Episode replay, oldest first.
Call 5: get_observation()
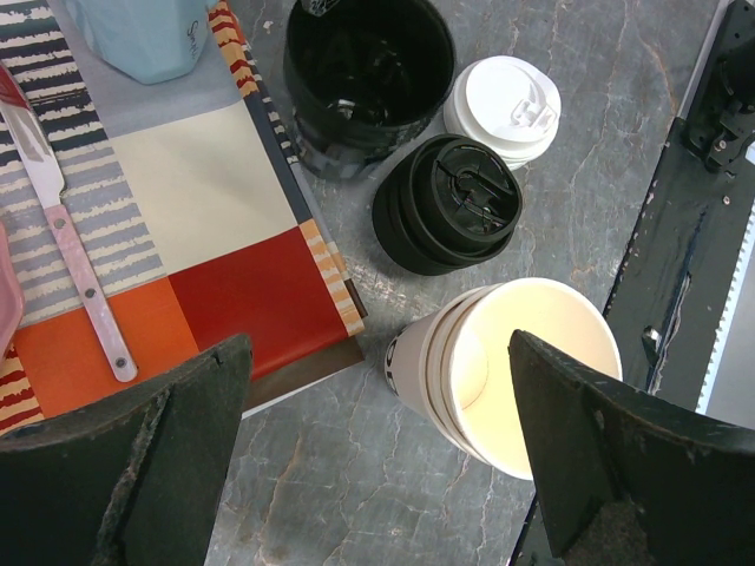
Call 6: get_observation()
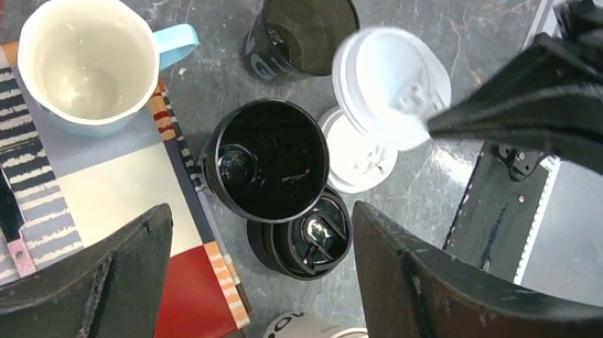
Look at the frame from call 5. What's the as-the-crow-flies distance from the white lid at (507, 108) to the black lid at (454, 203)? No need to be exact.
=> 12 cm.
